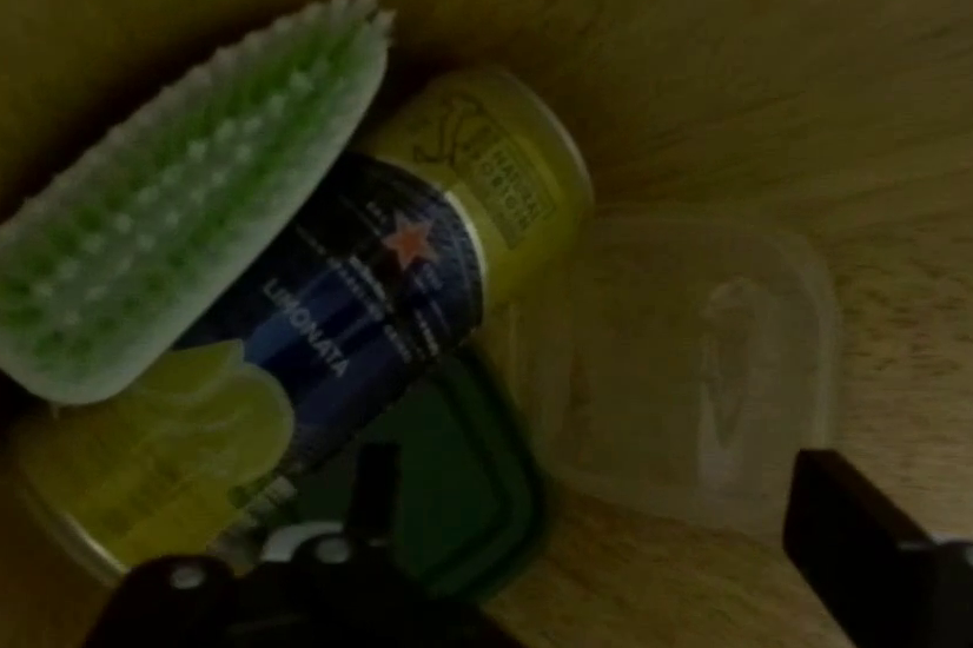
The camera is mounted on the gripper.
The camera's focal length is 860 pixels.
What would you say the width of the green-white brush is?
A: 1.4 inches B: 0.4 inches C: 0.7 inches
A
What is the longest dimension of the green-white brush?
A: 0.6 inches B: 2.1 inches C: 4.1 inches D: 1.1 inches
C
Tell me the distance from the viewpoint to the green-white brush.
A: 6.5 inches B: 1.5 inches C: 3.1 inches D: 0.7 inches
A
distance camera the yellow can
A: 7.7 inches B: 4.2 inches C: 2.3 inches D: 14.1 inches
A
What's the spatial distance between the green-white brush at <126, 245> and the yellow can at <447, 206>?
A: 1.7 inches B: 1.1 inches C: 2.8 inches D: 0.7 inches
C
